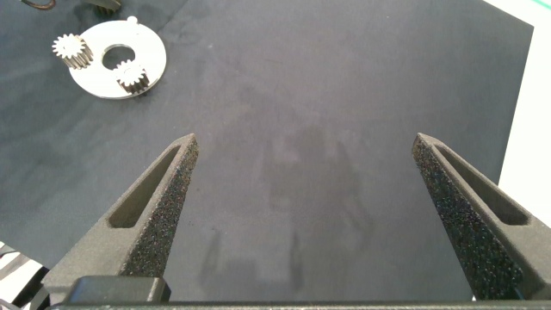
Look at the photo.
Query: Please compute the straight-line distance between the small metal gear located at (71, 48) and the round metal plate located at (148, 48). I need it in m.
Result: 0.102 meters
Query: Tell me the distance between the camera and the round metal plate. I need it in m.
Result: 0.438 meters
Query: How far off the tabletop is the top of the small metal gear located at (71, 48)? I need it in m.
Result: 0.034 meters
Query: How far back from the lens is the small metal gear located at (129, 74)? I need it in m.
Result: 0.398 meters
